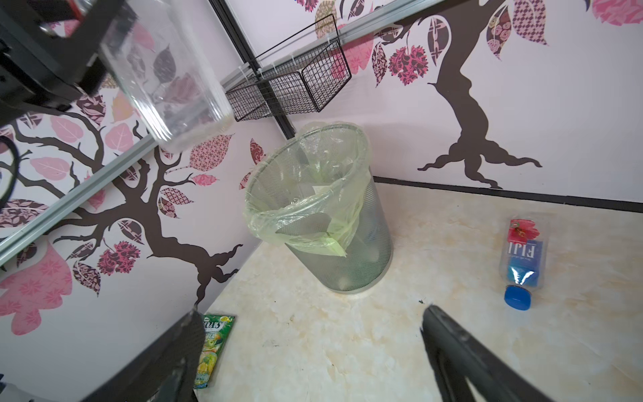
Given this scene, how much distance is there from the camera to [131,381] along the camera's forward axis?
6.1 cm

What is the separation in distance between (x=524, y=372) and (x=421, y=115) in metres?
0.486

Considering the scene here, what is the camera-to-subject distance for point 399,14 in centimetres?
41.2

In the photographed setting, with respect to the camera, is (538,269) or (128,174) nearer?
(538,269)

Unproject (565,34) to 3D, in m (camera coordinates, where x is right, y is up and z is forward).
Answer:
(0.391, 0.225, 0.347)

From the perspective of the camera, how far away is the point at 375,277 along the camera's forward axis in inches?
19.52

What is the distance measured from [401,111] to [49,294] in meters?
0.929

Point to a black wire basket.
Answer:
[292,90]

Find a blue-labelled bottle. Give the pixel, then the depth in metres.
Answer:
[521,257], 0.369 metres

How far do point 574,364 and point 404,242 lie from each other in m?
0.294

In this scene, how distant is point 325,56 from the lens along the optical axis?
23.41 inches

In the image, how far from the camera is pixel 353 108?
666mm

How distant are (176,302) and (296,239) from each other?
57.4cm

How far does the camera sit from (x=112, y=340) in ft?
1.959

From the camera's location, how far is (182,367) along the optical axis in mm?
82

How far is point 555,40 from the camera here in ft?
1.169

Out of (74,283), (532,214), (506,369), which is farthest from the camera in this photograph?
(74,283)

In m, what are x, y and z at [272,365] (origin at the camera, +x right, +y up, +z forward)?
(-0.086, -0.355, 0.488)

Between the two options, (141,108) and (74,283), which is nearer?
(141,108)
